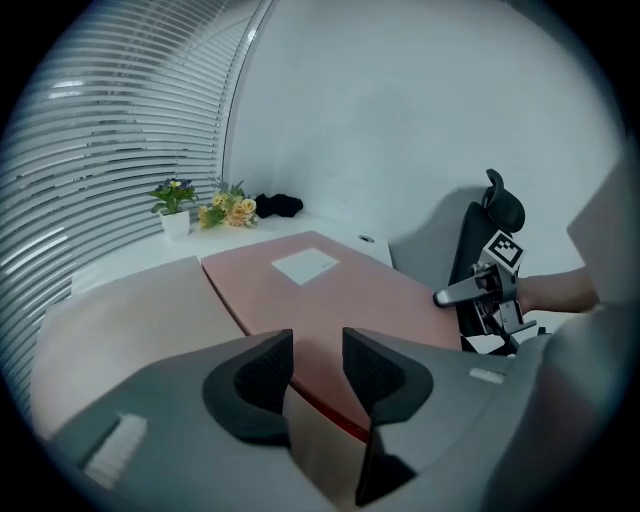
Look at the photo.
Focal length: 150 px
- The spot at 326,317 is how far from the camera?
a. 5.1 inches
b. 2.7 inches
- a. 5.1 inches
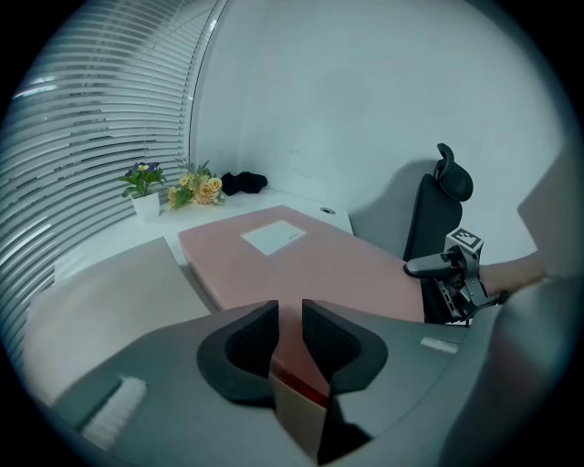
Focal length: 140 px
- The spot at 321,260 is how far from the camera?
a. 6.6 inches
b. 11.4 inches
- a. 6.6 inches
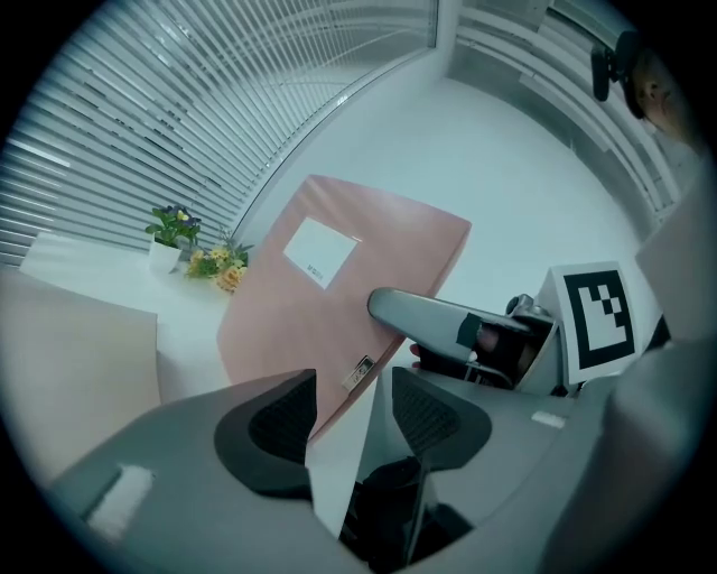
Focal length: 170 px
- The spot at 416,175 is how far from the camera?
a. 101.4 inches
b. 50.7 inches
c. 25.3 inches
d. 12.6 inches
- c. 25.3 inches
